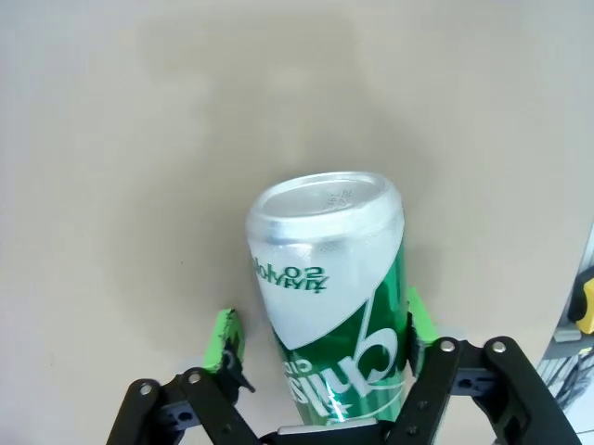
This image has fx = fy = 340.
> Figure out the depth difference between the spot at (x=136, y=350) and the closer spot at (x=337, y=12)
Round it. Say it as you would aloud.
four centimetres
